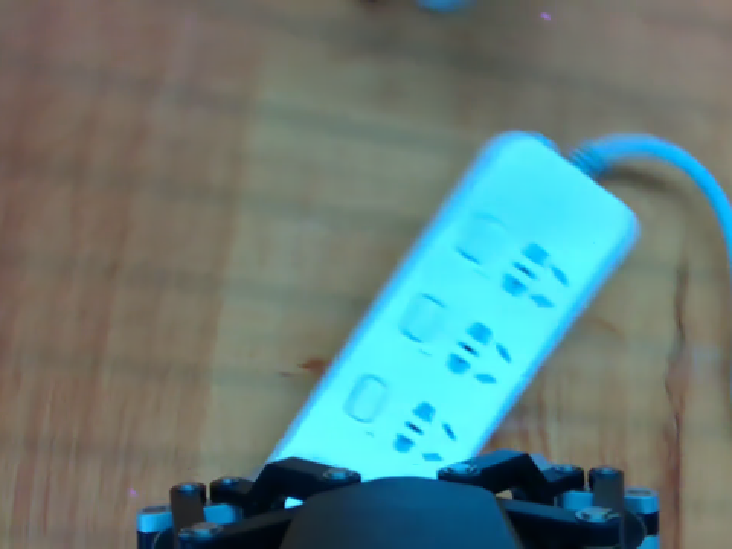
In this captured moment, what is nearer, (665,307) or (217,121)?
(217,121)

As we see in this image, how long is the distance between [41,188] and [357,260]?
0.141m

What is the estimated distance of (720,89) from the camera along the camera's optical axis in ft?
1.063

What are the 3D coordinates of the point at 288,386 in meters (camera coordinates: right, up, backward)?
(-0.036, -0.053, -0.325)

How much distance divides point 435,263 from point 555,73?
0.358 feet

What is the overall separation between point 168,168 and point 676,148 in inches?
9.00

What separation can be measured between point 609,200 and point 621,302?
0.061 meters

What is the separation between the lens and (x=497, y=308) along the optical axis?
29.7 cm

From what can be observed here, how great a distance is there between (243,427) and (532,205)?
16.7 centimetres

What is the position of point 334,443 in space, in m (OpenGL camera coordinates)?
(-0.013, -0.073, -0.298)

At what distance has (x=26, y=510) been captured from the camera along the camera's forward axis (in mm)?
322

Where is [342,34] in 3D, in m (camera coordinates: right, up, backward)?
(-0.010, 0.107, -0.311)

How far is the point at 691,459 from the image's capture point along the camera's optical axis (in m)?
0.340

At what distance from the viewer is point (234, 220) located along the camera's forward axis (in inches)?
12.46

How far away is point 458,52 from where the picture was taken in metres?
0.315

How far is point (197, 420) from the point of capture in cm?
32.3

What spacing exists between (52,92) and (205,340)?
0.411 feet

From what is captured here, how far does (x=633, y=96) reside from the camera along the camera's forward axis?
32.2cm

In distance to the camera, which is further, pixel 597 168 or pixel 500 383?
pixel 597 168

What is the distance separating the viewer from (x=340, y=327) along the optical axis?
0.324 metres

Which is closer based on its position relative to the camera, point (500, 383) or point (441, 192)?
point (500, 383)
